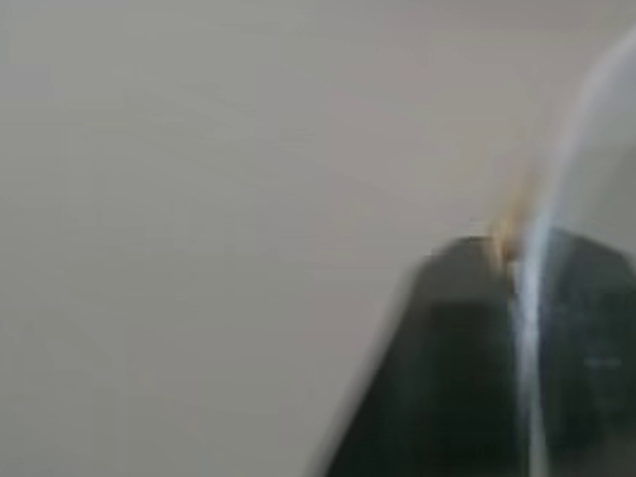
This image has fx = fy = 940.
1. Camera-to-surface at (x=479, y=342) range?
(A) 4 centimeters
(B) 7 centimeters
(B)
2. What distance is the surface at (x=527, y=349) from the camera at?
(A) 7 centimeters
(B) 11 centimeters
(A)
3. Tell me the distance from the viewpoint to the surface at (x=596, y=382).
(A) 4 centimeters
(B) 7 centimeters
(B)
